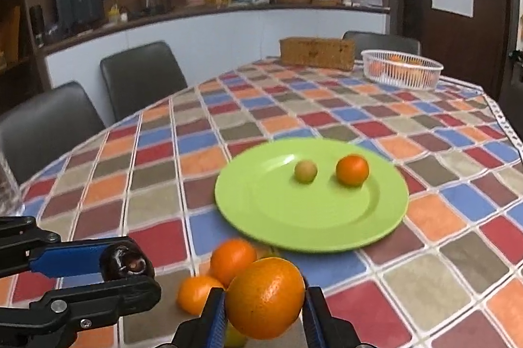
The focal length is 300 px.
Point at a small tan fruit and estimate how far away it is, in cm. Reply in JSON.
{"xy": [306, 171], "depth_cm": 34.5}
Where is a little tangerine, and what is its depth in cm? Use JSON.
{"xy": [352, 170], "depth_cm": 32.9}
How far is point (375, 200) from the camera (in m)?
0.31
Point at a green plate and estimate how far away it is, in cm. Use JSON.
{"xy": [261, 216], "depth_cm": 30.7}
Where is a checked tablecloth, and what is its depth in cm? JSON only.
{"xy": [479, 293], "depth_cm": 21.6}
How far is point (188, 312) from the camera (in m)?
0.23
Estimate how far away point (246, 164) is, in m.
0.38
